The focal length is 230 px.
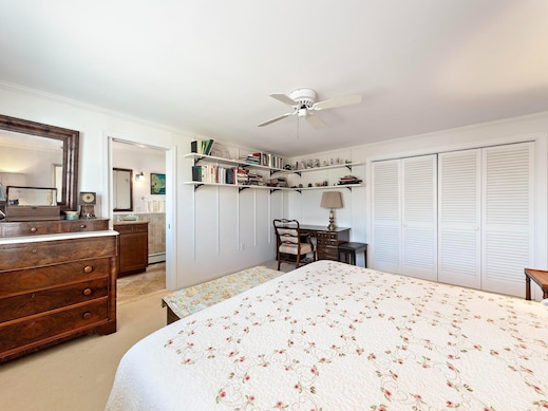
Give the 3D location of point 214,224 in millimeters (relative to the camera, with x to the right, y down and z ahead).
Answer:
(-1044, 323, 3864)

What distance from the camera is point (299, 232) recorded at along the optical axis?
13.3 feet

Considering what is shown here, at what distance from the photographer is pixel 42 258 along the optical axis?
1677 millimetres

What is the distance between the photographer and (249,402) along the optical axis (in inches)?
29.5

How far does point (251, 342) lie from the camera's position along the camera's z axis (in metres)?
1.08

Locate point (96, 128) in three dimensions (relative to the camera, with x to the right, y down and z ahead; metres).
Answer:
(-2.04, -0.88, 2.43)

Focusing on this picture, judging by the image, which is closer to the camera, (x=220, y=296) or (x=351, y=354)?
(x=351, y=354)

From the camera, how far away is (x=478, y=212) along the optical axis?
359 cm

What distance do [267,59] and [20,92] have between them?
2343mm

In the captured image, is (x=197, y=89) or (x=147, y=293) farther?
(x=147, y=293)

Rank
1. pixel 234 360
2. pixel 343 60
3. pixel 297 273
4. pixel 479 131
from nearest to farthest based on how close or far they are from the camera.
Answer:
pixel 234 360 → pixel 343 60 → pixel 297 273 → pixel 479 131

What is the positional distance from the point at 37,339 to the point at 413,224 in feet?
15.8

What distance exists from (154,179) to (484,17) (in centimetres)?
537

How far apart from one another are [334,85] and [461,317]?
6.28ft

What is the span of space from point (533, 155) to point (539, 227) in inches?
35.2

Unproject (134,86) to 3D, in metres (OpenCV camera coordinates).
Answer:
(-1.29, -1.09, 1.99)

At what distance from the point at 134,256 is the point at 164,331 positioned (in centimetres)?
330

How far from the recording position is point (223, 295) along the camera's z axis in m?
2.02

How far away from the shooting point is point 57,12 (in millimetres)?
1178

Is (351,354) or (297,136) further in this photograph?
(297,136)

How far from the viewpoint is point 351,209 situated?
4.63 meters

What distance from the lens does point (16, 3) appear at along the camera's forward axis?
1107 millimetres

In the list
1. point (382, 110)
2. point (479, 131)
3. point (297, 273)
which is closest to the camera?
point (297, 273)
